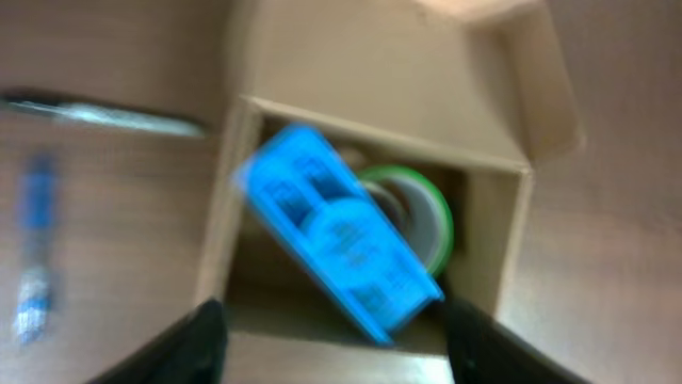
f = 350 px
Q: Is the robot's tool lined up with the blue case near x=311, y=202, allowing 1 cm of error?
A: no
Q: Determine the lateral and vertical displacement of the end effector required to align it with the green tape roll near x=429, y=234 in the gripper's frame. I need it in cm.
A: right 6.6; down 6.9
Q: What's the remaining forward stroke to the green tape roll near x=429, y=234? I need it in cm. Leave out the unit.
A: 14.7
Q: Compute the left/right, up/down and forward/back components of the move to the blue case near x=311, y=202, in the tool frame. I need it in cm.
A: left 1.7; down 2.2; forward 10.9
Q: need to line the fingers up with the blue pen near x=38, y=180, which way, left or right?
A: left
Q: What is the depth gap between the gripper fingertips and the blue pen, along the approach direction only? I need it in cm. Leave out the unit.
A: 16.3
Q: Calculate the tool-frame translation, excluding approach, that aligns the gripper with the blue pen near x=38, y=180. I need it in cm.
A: left 22.7; down 3.2
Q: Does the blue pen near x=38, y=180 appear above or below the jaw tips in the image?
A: above
